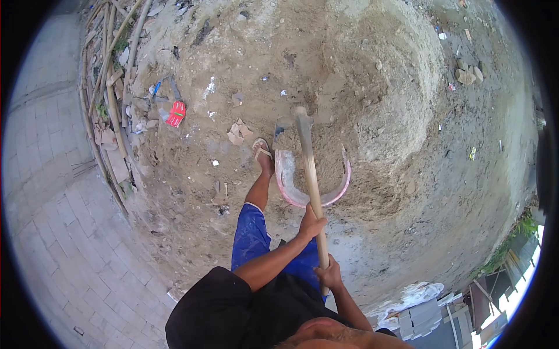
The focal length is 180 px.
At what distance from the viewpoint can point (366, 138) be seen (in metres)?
0.832

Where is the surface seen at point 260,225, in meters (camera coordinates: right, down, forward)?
(-0.066, 0.229, 0.721)

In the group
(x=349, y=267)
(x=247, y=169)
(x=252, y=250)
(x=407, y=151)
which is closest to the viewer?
(x=252, y=250)

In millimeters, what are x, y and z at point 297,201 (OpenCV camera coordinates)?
(125, 189, 1085)

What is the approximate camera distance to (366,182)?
1.131 metres

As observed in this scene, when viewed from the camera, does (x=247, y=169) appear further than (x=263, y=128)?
Yes

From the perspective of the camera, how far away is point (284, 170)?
3.500 ft

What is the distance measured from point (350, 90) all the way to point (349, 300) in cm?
88.8

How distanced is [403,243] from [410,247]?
0.169m

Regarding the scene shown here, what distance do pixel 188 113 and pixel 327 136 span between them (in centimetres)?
84.1

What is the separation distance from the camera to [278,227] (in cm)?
140.9

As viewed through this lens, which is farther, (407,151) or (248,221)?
(407,151)

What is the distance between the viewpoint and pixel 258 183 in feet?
3.098

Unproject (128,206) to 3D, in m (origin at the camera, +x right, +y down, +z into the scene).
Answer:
(-1.505, 0.360, 1.329)

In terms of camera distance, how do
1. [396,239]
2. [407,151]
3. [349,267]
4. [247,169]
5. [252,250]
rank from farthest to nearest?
[349,267]
[396,239]
[247,169]
[407,151]
[252,250]

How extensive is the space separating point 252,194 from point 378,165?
0.735 meters

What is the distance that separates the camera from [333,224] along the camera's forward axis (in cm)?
135.0

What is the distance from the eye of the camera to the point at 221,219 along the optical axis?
1.379 meters

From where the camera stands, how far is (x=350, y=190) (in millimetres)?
1192

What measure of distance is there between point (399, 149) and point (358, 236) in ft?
2.956

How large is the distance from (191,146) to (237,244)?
755 millimetres

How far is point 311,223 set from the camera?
54.1cm

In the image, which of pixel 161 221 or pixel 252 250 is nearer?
pixel 252 250
